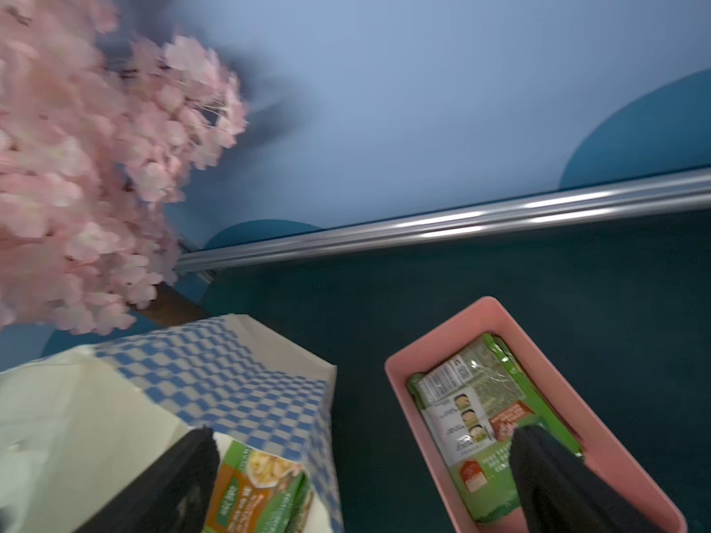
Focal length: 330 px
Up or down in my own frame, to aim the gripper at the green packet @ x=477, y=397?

down

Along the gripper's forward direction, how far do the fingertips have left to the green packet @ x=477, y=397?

23.7 cm

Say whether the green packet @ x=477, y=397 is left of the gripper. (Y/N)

N

